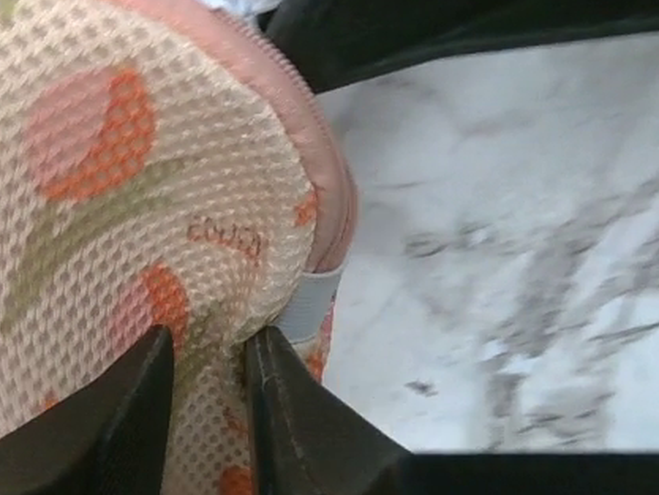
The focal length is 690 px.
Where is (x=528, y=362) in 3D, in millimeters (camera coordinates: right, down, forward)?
(64, 38, 234)

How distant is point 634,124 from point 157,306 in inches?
7.08

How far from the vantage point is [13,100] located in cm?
10.3

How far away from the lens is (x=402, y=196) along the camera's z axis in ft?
0.762

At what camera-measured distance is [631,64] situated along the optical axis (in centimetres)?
23.6

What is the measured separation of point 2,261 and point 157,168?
0.031 metres

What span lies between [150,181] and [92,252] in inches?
0.63

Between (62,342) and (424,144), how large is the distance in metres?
0.149

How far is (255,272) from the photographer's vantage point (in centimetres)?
12.6

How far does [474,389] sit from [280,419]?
15.3cm

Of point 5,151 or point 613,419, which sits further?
point 613,419

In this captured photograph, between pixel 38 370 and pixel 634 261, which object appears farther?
pixel 634 261

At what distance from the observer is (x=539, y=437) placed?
0.234 m

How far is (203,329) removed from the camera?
0.417 ft

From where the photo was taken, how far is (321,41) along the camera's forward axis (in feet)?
0.360

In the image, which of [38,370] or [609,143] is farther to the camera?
[609,143]

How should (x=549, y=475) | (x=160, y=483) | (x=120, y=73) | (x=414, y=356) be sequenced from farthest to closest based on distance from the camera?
(x=414, y=356)
(x=160, y=483)
(x=120, y=73)
(x=549, y=475)

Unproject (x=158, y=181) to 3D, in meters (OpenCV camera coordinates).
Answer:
(-0.029, -0.011, 0.115)

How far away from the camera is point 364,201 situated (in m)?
0.231

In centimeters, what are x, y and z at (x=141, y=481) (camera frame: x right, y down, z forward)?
(-3.0, 3.7, 10.5)

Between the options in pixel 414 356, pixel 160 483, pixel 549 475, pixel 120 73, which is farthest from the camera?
pixel 414 356

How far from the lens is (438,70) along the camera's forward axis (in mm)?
233
